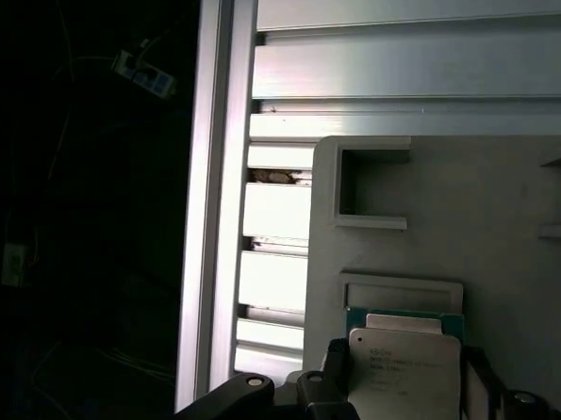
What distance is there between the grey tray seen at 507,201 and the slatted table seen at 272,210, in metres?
0.119
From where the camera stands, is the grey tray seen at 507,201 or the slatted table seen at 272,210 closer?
grey tray
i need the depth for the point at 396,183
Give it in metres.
0.190
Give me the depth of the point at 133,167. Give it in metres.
1.173
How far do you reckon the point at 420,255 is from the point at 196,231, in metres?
0.126
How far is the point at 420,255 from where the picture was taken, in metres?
0.185
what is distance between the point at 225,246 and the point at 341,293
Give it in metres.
0.074
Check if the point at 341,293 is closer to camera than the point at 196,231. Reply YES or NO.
YES.
